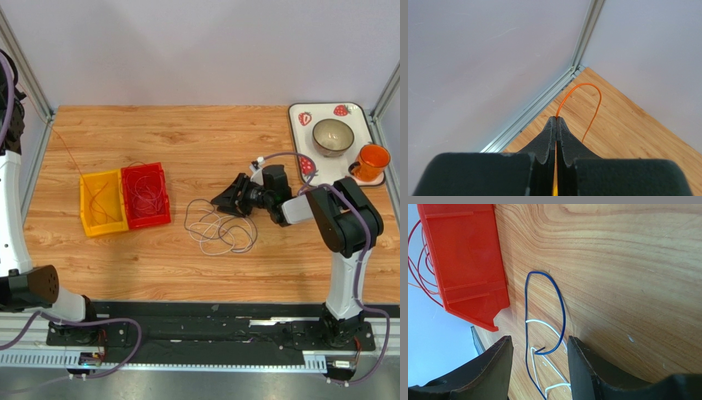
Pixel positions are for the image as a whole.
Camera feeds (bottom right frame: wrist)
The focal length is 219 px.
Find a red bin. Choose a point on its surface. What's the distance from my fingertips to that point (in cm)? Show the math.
Where the fingertips would meet: pixel (538, 340), depth ~ 14.9 cm
Red bin: pixel (463, 255), depth ~ 24.8 cm
Forward = object depth - fingertip depth = 24.8 - 14.9 = 9.9 cm
Right of the fingertips ~ -8.6 cm
Down from the fingertips ~ -8.5 cm
Straight-line distance = sqrt(forward**2 + right**2 + down**2) = sqrt(9.9**2 + (-8.6)**2 + (-8.5)**2) = 15.6 cm
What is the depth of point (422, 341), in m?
0.746
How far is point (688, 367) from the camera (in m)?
0.084
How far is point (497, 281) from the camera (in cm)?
26.7
